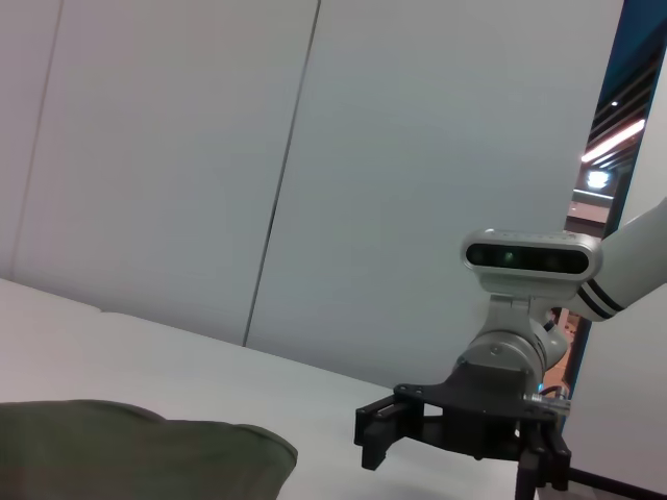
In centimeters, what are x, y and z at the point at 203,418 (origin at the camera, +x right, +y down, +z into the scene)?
(-11.3, 15.2, 58.7)

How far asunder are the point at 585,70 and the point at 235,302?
1.804 feet

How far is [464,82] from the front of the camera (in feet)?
2.707

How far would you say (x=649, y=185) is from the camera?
1783mm

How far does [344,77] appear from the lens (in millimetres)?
853

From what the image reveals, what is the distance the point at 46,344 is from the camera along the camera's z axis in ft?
2.289

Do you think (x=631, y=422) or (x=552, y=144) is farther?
(x=631, y=422)

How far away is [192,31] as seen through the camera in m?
0.888

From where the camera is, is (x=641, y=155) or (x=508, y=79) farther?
(x=641, y=155)

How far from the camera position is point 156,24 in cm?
89.7

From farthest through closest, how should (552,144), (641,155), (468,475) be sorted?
1. (641,155)
2. (552,144)
3. (468,475)

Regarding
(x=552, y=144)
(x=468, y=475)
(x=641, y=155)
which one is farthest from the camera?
(x=641, y=155)

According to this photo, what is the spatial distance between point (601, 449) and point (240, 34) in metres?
1.844

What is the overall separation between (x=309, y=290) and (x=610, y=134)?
2704mm

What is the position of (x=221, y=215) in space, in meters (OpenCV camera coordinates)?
(-0.148, -0.055, 0.893)

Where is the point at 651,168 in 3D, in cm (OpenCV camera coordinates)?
(90.3, -23.9, 178.1)

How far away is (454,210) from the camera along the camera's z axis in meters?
0.834

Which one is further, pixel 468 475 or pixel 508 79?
pixel 508 79

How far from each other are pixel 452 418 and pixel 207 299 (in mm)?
566

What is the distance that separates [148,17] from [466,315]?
60.2cm

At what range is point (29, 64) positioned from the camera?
0.935 metres

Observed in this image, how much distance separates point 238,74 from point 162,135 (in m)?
0.139

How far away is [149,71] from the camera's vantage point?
2.960 ft
